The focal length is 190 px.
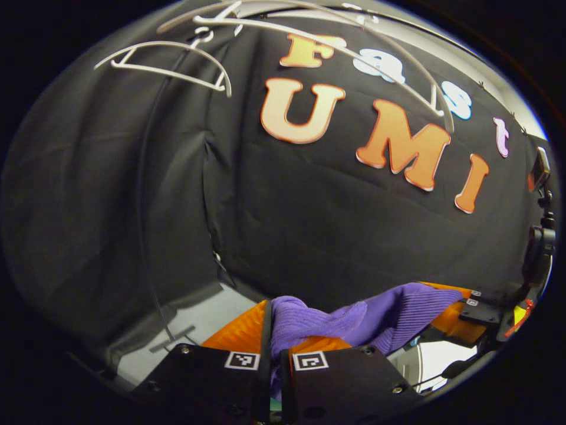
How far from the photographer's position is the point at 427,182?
22.20 inches

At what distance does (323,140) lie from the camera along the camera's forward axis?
66.2cm

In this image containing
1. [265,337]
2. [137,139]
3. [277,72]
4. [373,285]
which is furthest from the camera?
[373,285]

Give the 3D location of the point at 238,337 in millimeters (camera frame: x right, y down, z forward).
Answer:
(-25, 82, 85)

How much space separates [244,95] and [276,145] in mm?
329

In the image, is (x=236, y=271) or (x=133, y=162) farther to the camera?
(x=236, y=271)

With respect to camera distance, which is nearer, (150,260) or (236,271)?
(150,260)

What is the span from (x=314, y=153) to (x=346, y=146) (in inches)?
5.15

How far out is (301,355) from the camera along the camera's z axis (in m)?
0.064

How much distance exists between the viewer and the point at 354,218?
28.03 inches

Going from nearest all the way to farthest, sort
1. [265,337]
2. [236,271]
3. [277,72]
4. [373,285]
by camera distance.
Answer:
[265,337]
[277,72]
[373,285]
[236,271]

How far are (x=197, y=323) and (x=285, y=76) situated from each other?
4.424 feet

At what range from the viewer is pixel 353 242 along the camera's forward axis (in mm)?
742

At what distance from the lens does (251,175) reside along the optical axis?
80.7cm

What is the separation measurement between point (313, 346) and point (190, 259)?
90.1 cm

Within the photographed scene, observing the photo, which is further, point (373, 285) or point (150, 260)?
point (373, 285)

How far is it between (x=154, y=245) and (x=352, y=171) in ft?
2.820

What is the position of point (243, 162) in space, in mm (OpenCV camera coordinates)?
(-174, -257, 804)

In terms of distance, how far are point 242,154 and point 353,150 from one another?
0.478m

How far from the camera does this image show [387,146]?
22.97 inches

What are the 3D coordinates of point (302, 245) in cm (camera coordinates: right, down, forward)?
(8.9, 16.9, 82.5)

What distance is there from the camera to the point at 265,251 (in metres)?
0.901

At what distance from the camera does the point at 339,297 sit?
0.846 metres
